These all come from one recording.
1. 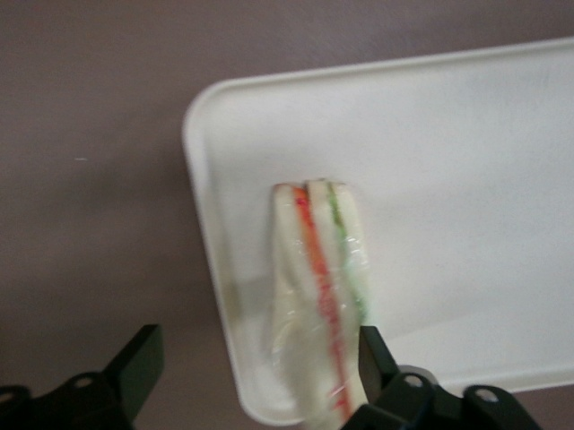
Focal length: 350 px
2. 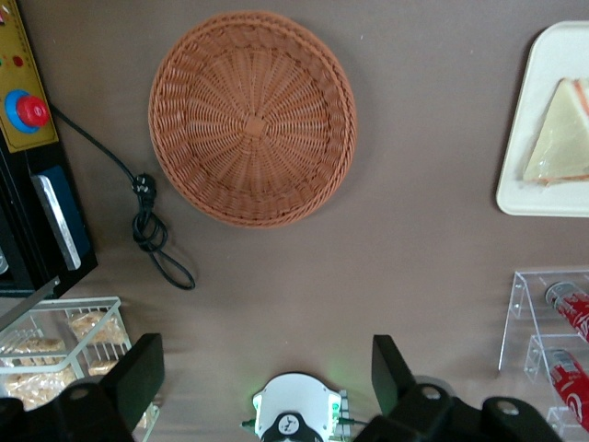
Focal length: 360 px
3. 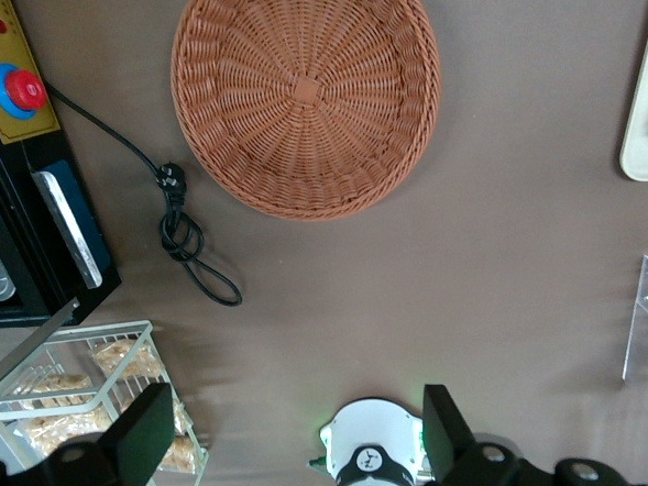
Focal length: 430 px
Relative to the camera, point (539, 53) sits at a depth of 479 mm.
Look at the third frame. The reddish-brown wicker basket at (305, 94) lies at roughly 510 mm from the camera.
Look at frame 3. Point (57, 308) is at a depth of 530 mm.
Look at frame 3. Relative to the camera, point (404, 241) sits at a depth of 591 mm.
